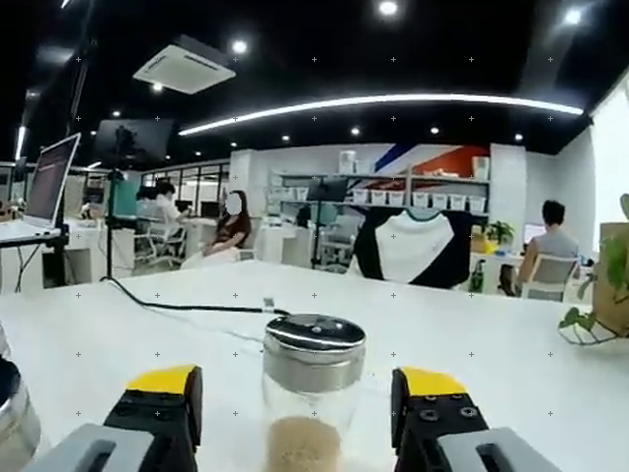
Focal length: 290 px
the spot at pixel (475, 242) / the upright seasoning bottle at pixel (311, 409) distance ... 104.2 inches
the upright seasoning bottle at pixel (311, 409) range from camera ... 4.7 inches
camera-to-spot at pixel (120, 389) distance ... 7.9 inches
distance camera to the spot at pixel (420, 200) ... 173.3 inches
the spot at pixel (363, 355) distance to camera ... 5.2 inches
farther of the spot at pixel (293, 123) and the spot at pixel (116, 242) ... The spot at pixel (293, 123)
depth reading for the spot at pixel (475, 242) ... 91.1 inches
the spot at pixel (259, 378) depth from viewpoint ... 11.0 inches
